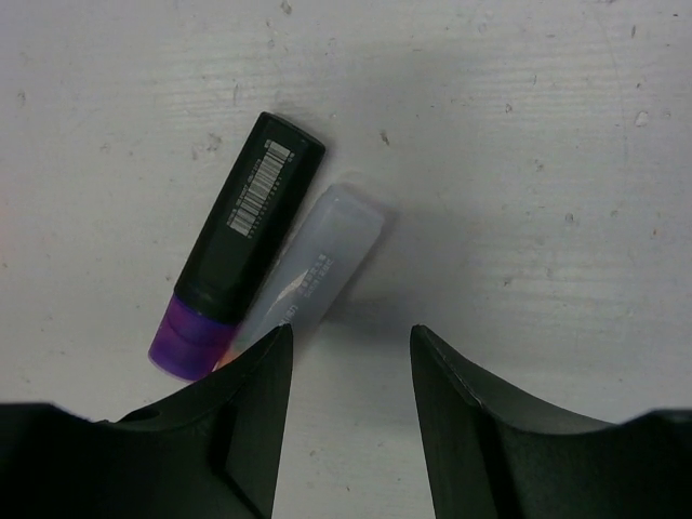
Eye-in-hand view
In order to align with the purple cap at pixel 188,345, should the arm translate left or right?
Left
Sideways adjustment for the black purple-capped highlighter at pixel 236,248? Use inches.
Left 1.5 in
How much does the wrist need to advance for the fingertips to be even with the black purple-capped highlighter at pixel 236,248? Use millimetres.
Roughly 15 mm
